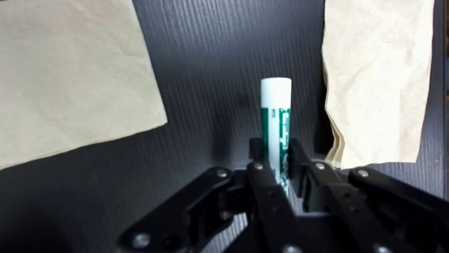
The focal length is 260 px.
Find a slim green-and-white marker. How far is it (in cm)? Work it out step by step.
Location: (276, 93)
Opposite edges: (261, 136), (289, 136)
Size in the image = 289 - 261 = 28 px
Real size ≈ 1.7 cm
Distance from the camera = focal length × real size / size in the image = 260 × 1.7 / 28 = 15.8 cm
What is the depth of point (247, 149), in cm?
22.0
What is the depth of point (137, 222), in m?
0.089
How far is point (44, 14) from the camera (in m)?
0.171
